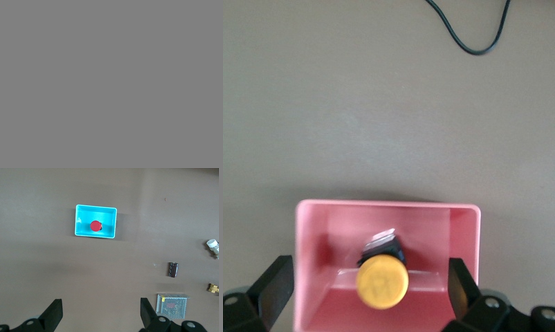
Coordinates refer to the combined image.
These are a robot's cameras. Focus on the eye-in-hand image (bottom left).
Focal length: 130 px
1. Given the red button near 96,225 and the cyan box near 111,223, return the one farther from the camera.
cyan box
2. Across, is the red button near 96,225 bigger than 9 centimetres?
No.
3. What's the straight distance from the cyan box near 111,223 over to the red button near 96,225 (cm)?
10.0
